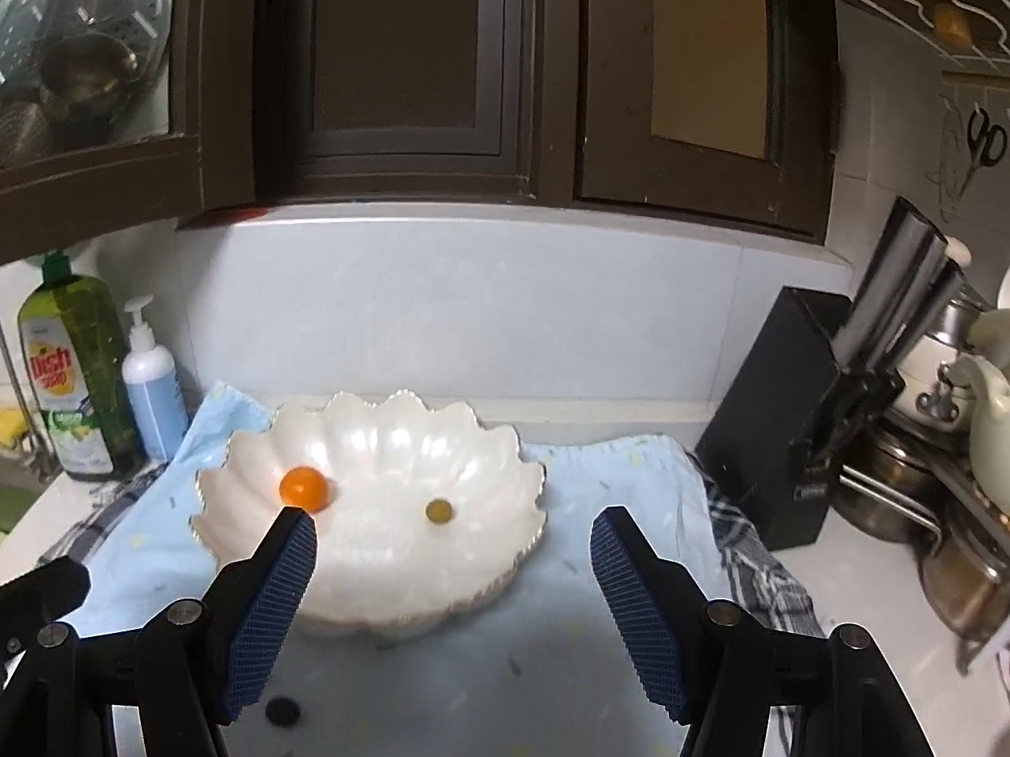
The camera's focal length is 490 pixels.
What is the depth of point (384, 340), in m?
0.493
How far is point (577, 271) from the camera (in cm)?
46.1
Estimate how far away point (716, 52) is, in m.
0.415
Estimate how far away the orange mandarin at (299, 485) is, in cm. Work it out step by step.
Physical size ≈ 4.6 cm
Opposite edges: (281, 479), (329, 497)
Apparent size = √((329 - 281)² + (497 - 479)²) = 51 px
Distance = focal length × physical size / apparent size = 490 × 4.6 / 51 = 44.2 cm
